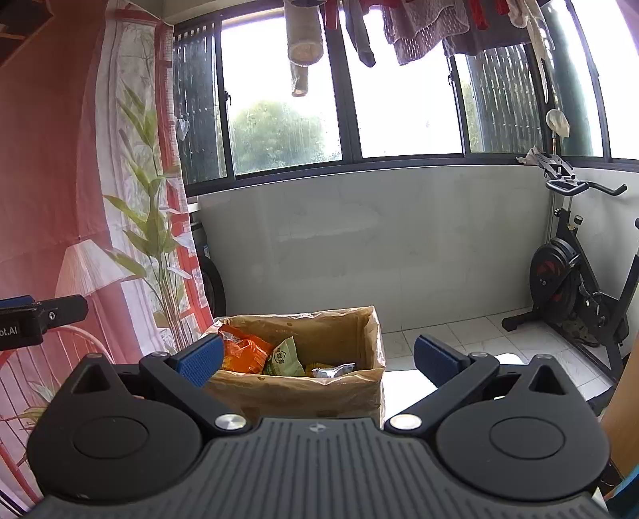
Depth of the pale green packet at column 286, row 357 from the viewer? 48.3 centimeters
Of the orange snack bag at column 244, row 353 and the spot at pixel column 327, row 272, which lies nearer to the camera? The orange snack bag at column 244, row 353
Guess how far the spot at pixel column 342, row 304 is from the lens. 174.1 centimeters
Give the range difference of the spot at pixel column 162, row 85 relative to the spot at pixel column 93, row 129. 25.0 centimeters
Now determine: the spot at pixel column 366, row 348 or the spot at pixel column 482, row 295, which is farther from the camera? The spot at pixel column 482, row 295
What's the z-distance of the spot at pixel column 90, row 131 from the camera? 50.5 centimeters
What's the distance between the orange snack bag at column 244, row 353 and the spot at pixel column 366, row 348? 19.5 centimeters
The pale green packet at column 286, row 357 from the spot at pixel column 327, row 272, distance? 121.7 centimeters
